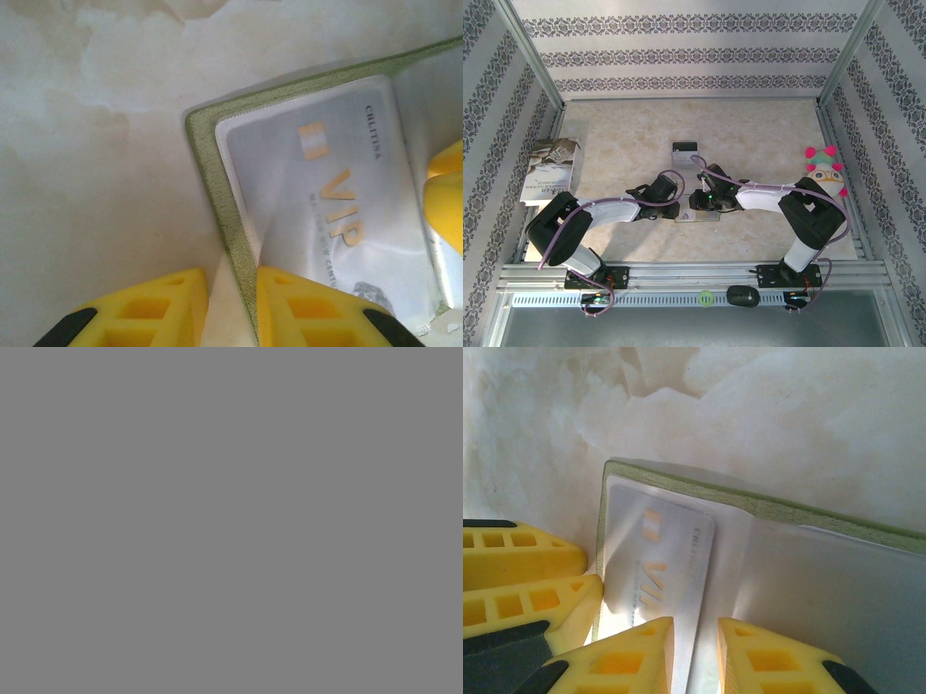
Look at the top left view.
Query: Please state the horizontal and vertical adjustment that aligns the gripper's axis with the pocketed card at column 340, row 209. (in cm)
Result: right by 4; up by 2
Query: how far ahead of the gripper tips is the pocketed card at column 340, row 209 along its axis
(in cm) Leave out the unit.
Result: 2
